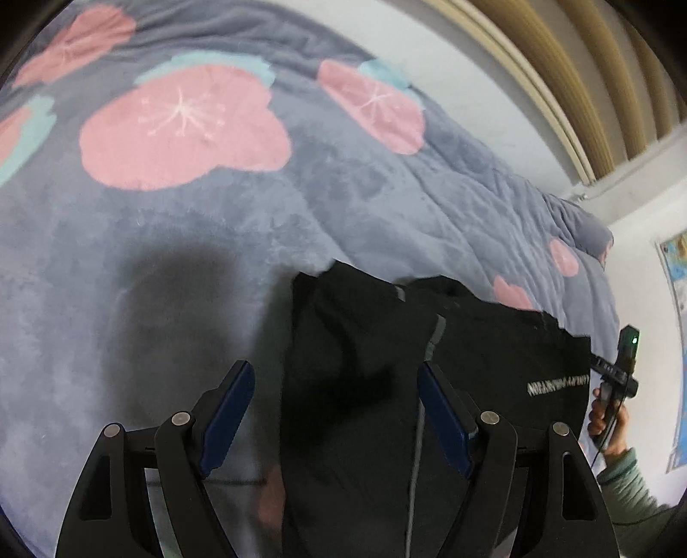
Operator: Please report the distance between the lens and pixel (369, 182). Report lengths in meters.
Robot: 0.282 m or so.
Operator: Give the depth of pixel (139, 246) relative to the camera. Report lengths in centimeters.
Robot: That's 14.1 cm.
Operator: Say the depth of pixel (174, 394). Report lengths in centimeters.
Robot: I'd estimate 12.4 cm.
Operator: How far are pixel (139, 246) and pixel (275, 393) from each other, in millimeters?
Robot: It comes to 137 mm.
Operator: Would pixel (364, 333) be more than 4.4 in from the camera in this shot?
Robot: Yes.
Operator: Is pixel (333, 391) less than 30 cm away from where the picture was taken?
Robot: Yes.
